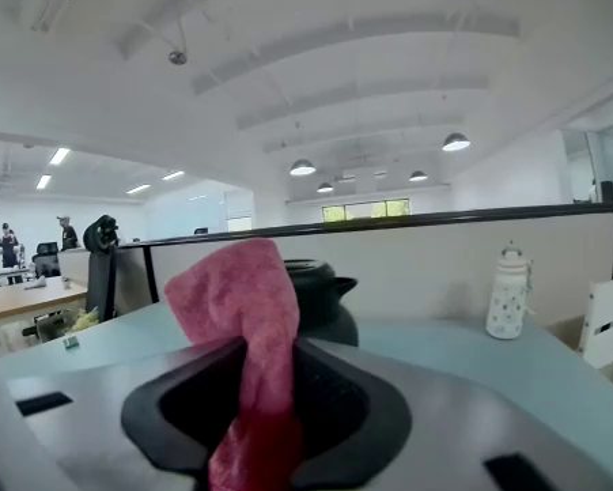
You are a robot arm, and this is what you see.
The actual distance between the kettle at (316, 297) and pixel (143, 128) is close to 338.3 cm.
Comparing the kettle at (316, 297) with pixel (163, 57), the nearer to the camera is the kettle at (316, 297).
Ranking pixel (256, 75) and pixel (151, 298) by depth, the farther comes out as pixel (256, 75).
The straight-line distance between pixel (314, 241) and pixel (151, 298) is 78.8 cm.
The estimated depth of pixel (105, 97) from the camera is 138.4 cm.
